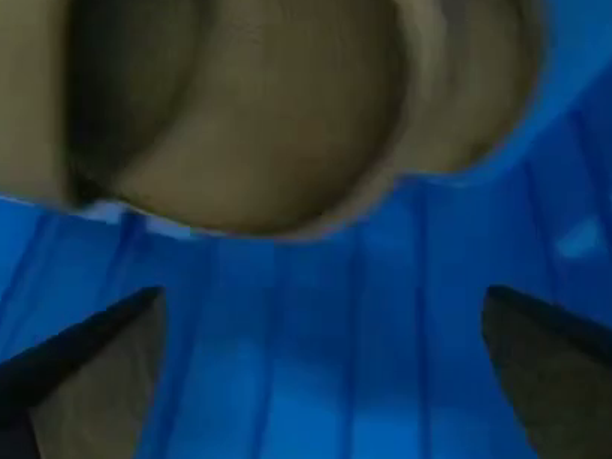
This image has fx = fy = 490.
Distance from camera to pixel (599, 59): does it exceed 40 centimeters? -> No
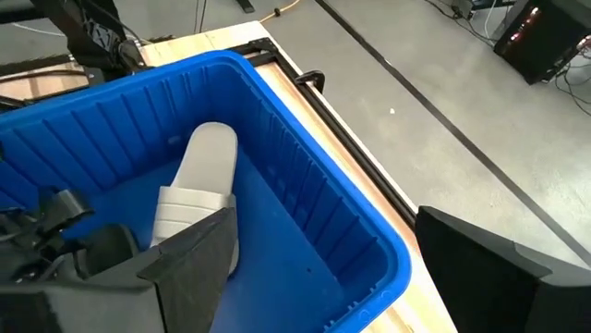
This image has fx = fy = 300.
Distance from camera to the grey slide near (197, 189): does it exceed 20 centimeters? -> Yes
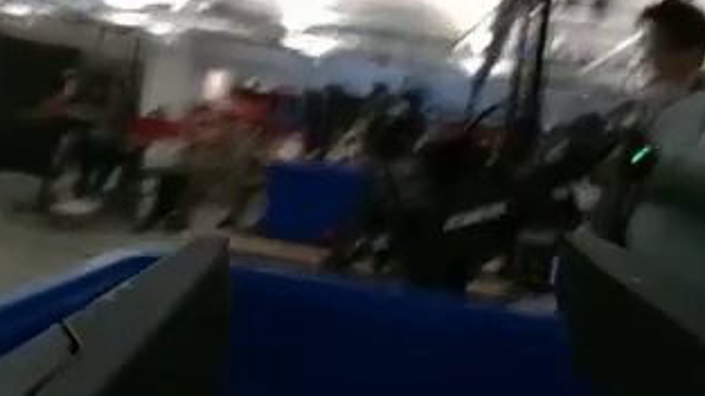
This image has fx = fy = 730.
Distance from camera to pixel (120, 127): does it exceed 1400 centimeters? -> No
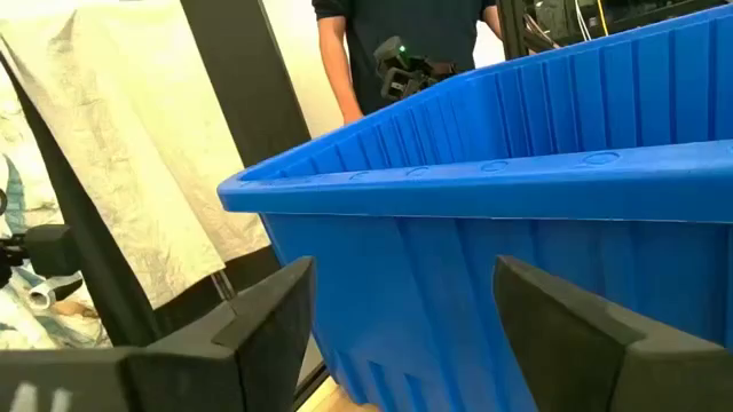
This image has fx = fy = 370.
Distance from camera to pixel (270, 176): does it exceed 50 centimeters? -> No
